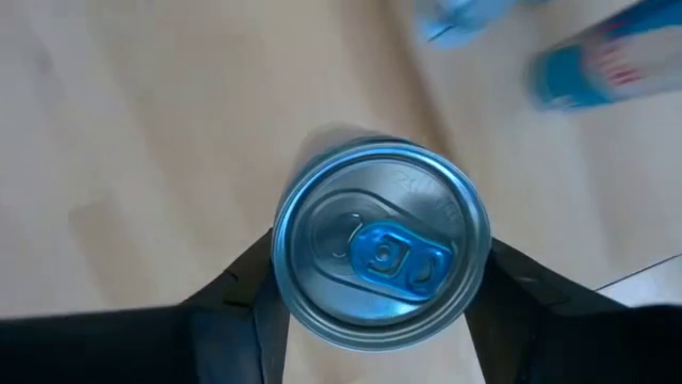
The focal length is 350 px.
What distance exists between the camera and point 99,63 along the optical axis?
28.8 centimetres

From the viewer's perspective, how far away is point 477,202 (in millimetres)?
82

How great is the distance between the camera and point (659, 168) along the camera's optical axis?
27.3 cm

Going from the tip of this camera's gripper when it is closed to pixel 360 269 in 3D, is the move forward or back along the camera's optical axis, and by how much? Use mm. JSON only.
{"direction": "back", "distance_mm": 28}

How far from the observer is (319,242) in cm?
8.0

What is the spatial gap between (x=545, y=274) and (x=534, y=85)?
0.762ft

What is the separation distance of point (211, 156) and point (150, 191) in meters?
0.061

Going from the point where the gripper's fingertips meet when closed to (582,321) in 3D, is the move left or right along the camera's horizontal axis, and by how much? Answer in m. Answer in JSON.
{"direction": "right", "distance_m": 0.029}

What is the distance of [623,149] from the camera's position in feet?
0.890

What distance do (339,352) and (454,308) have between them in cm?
26.1

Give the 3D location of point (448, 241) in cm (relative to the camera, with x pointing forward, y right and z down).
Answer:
(8.1, 2.6, 1.2)

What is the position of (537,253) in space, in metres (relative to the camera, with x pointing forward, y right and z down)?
(0.271, 0.156, 0.049)

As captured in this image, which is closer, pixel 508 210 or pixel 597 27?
pixel 597 27

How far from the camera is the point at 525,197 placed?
26.9 cm

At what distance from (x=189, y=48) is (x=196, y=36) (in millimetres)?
12

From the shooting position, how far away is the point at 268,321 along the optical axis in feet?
0.242

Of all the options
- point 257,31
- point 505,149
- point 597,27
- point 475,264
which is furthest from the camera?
point 257,31

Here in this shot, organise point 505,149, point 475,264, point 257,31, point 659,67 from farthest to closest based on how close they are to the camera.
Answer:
point 257,31, point 505,149, point 659,67, point 475,264

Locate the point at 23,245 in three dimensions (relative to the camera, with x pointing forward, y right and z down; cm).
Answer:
(29.3, -27.1, 4.7)

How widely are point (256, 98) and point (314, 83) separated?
5.2 cm

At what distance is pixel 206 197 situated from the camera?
299 mm

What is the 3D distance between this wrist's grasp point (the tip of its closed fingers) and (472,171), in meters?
0.185

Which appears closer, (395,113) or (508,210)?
(508,210)

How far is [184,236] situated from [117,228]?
0.058m

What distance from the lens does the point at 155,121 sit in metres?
0.293

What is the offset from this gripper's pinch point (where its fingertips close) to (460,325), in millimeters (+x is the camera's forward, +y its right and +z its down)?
(210, 102, 107)

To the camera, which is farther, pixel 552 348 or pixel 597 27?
pixel 597 27
